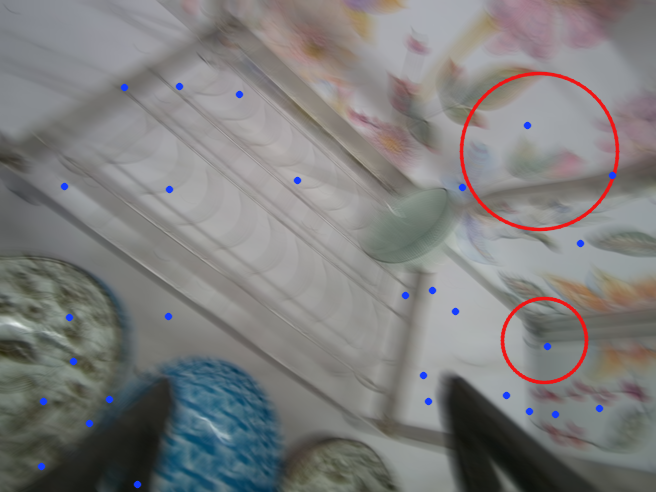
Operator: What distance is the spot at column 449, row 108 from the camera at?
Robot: Roughly 38.7 centimeters.
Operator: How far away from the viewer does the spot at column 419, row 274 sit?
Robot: 35.6 centimeters.
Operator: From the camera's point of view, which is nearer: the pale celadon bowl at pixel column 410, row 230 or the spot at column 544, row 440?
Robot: The pale celadon bowl at pixel column 410, row 230, I think.
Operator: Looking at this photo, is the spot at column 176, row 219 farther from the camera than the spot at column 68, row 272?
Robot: yes
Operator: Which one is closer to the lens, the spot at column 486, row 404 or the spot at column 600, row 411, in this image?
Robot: The spot at column 486, row 404 is the nearer one.
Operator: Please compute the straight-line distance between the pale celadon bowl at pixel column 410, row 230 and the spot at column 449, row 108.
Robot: I get 17.5 centimeters.
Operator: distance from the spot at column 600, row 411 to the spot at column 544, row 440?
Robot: approx 9.5 centimeters
